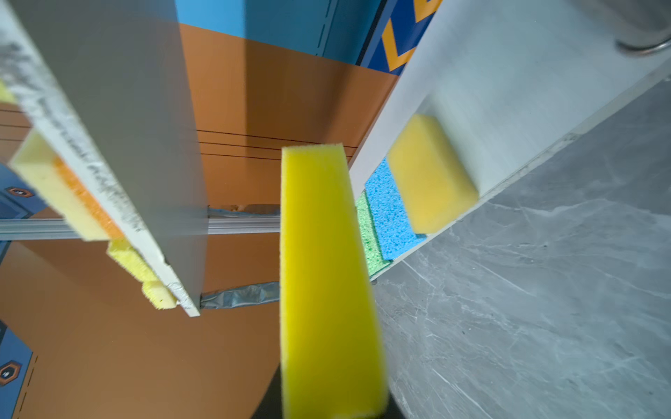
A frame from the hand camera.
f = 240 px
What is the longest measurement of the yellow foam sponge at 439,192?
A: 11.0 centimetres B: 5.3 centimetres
A: 11.0 centimetres

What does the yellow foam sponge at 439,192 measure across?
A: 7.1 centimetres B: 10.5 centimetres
A: 7.1 centimetres

